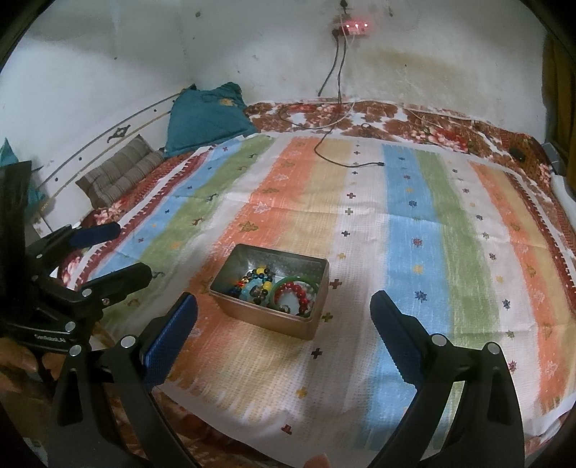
**Question:** Checking: how far is the striped cloth @ (414, 234) from the teal pillow @ (209, 119)? Give it in mm. Answer in JSON.
**Answer:** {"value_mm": 913}

**Question:** Checking: how far is the rectangular metal tin @ (248, 310) from my camera right now? Give it in mm. Answer in JSON.
**Answer:** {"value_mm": 259}

**Question:** Give the depth of the teal pillow @ (209, 119) relative to the camera. Give it in mm. Answer in JSON.
**Answer:** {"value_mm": 843}

**Question:** depth check: the brown striped cushion @ (119, 173) beyond the striped cloth @ (414, 234)? Answer in JSON.
**Answer:** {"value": true}

**Question:** Give the depth of the surface at (417, 194) relative to the camera. Give it in mm. Answer in JSON.
**Answer:** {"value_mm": 449}

**Question:** For the surface at (167, 225) and the surface at (322, 101), which is farther from the camera? Answer in JSON.
**Answer:** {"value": "surface at (322, 101)"}

